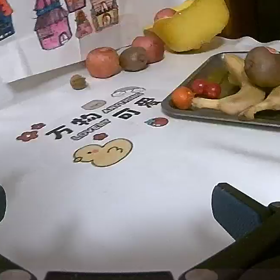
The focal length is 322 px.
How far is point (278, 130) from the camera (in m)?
0.349
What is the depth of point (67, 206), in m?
0.293
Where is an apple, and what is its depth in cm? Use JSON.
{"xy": [103, 61], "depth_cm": 61.2}
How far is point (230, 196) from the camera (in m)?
0.113
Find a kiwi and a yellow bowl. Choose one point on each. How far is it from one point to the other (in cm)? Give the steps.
Kiwi: at (133, 58), depth ≈ 62.9 cm
Yellow bowl: at (195, 24), depth ≈ 64.2 cm
Offset in the image plane ≈ 15.5 cm
Depth offset = 64.2 - 62.9 = 1.3 cm
Straight-line distance = √(offset in the image plane² + depth offset²) = √(15.5² + 1.3²) = 15.6 cm
